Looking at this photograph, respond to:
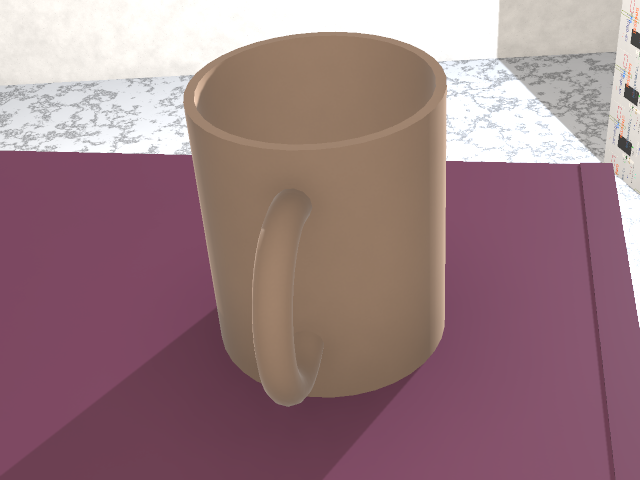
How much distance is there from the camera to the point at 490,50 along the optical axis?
3.579 m

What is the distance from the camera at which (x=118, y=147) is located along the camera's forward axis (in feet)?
10.587

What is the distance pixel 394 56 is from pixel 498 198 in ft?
0.330

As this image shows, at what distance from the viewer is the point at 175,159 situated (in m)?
0.412

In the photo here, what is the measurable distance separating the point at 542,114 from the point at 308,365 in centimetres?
307.8

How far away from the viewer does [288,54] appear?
0.299 meters

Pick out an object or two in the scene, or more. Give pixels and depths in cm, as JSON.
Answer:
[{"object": "mug", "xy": [341, 201], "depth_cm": 24.9}]

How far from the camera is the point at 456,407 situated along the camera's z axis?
0.923ft

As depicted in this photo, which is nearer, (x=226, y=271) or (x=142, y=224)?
(x=226, y=271)

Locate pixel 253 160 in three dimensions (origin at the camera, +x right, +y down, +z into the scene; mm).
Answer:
(-17, -20, 245)

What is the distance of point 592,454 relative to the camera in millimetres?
263

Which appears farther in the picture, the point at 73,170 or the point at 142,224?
the point at 73,170

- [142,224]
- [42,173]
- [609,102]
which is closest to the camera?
[142,224]

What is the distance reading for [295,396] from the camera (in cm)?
24.6

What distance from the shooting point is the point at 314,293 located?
10.46 inches

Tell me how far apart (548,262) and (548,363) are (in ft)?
0.171

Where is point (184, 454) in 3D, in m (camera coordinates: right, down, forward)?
(-0.038, 0.061, 0.273)

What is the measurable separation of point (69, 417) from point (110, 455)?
2.2 centimetres
